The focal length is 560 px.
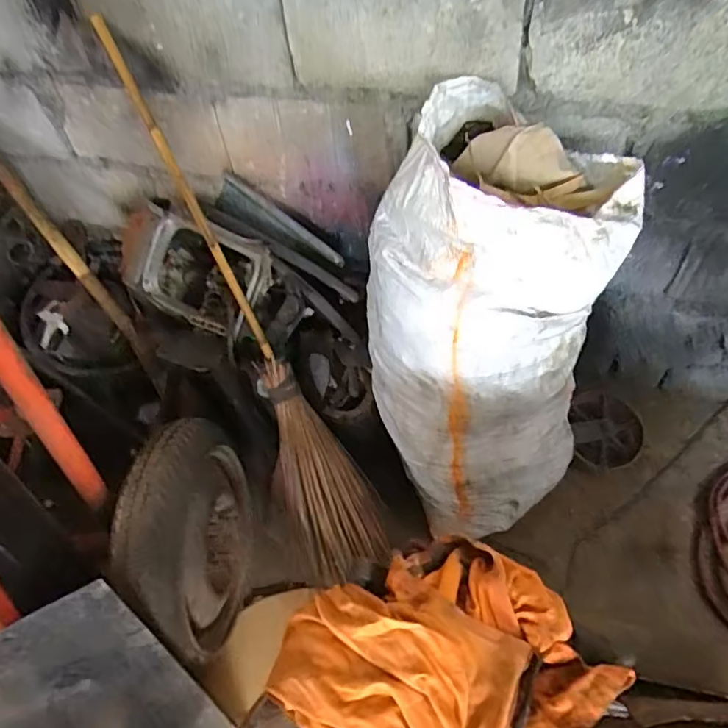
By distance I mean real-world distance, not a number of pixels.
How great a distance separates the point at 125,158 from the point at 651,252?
4.224 feet

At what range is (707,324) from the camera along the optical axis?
4.431ft

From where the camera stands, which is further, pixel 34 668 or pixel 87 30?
pixel 87 30

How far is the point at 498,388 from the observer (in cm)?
96.1

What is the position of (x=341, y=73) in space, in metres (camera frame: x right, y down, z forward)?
(-0.042, -0.548, 1.063)

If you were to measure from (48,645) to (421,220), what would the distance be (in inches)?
30.87

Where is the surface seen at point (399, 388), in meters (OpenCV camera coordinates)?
(0.068, 0.047, 1.079)

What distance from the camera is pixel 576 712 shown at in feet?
1.739

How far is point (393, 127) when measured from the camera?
3.676ft

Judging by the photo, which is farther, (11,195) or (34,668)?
(11,195)

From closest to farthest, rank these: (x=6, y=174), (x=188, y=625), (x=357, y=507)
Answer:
(x=188, y=625) → (x=357, y=507) → (x=6, y=174)

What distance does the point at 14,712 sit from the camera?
0.785 metres

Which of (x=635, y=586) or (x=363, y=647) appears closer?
(x=363, y=647)

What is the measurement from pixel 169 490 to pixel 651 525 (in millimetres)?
1105

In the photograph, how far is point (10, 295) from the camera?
63.35 inches

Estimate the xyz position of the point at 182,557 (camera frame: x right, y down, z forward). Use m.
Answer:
(-0.324, 0.345, 1.004)

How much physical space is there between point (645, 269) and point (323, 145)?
759 mm

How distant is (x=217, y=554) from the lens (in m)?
1.130

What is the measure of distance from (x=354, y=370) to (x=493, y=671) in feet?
2.564

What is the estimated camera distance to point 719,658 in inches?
23.39

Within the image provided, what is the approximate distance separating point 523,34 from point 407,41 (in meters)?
0.194

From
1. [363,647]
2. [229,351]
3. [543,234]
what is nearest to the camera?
[363,647]

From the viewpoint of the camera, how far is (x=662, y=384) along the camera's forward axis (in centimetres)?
154.2
